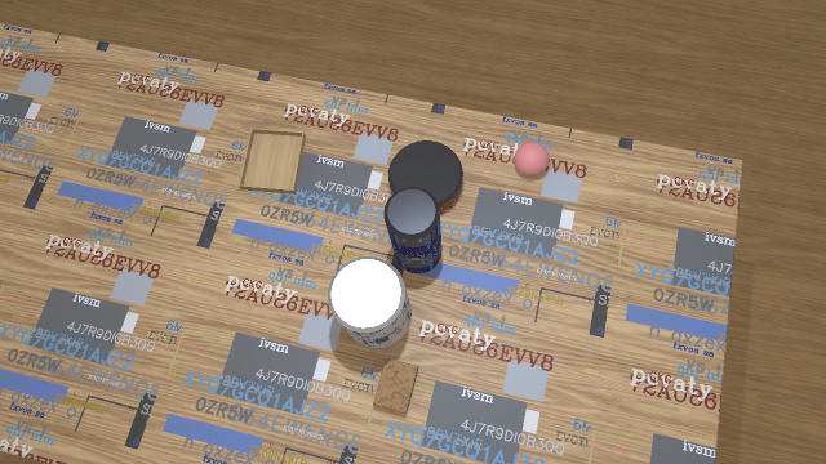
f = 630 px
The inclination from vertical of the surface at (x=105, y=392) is 90 deg.
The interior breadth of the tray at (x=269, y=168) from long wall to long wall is 0.063 meters.
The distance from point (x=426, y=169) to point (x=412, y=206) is 0.129 meters.
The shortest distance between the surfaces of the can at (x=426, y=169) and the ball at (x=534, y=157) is 0.061 meters.
